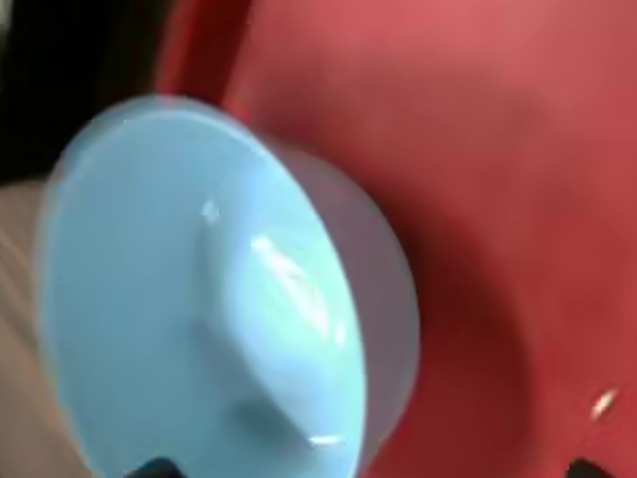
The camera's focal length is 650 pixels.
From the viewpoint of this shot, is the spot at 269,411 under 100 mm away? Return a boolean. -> False
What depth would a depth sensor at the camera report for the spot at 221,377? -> The camera sees the spot at 221,377 at a depth of 219 mm.
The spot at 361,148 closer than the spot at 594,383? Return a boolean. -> False
